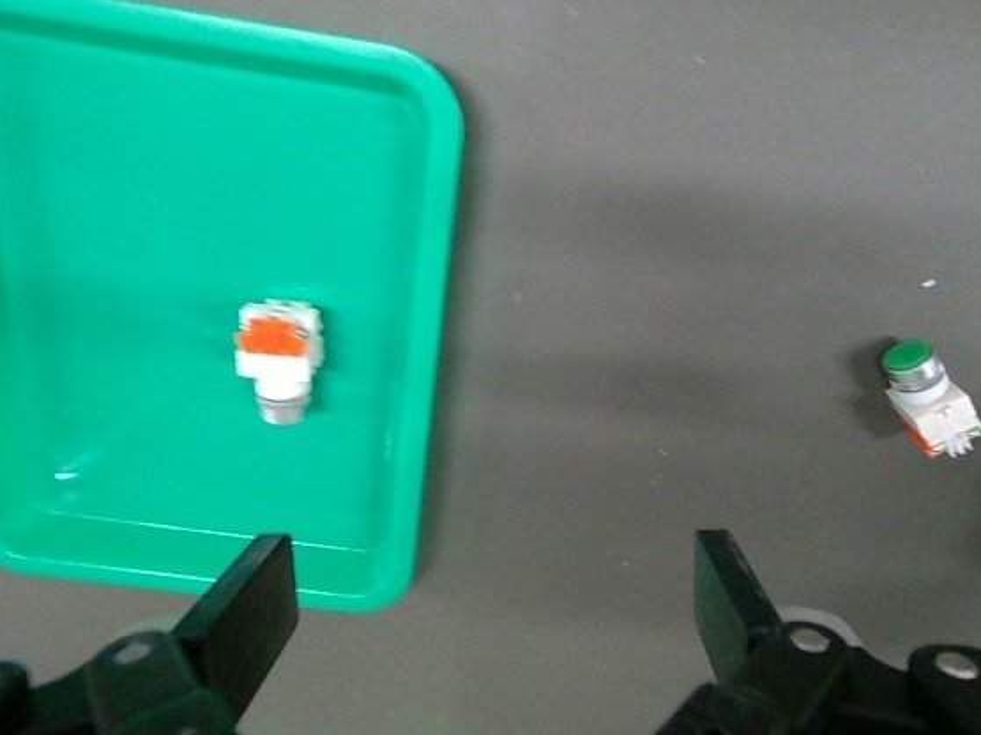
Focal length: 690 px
- distance, fingertips to the green tray at pixel (179, 168) (cm): 28.9
